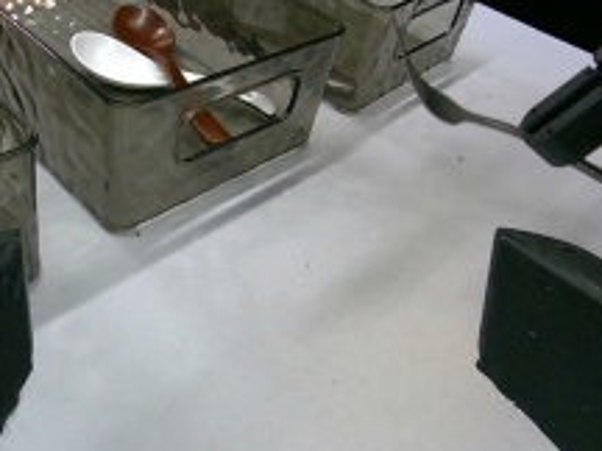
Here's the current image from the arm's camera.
distance from camera to pixel <246, 168>? Reply in plain English.
Close to 0.341 meters.
distance from camera to pixel <160, 123>? Reply in plain English.
Close to 0.260 meters.
distance from camera to pixel <218, 388>? Reply in plain English.
Close to 0.242 meters.
distance from camera to pixel <243, 396>? Reply in plain English.
Close to 0.243 meters.
